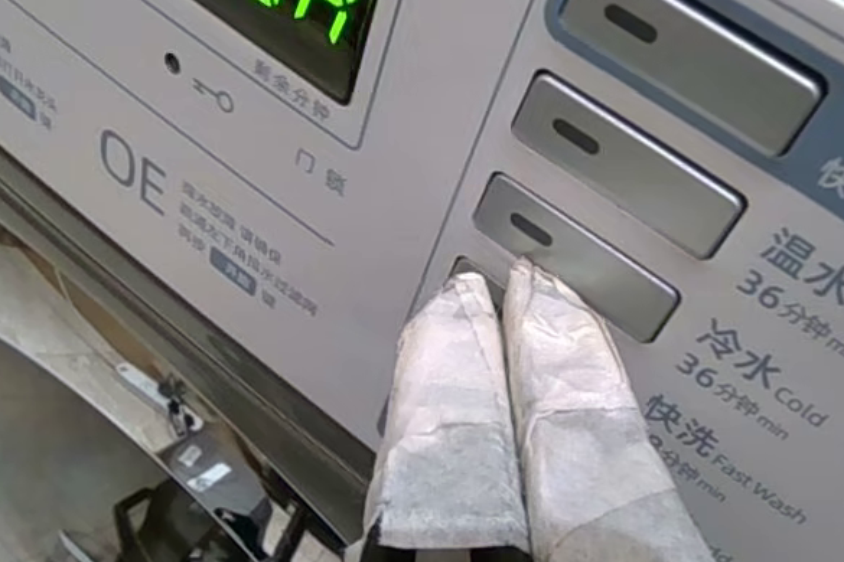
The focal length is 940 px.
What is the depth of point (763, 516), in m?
0.132
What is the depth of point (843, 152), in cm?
10.0
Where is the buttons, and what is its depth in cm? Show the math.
Position in the image: (576, 254)
Opposite edges: (483, 194), (667, 323)
Apparent span = sqrt((667 - 483)^2 + (323 - 194)^2) = 225 px
Physical span: about 3.0 cm
Distance = focal length * physical span / apparent span = 940 * 3.0 / 225 = 12.5 cm
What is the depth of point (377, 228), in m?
0.142
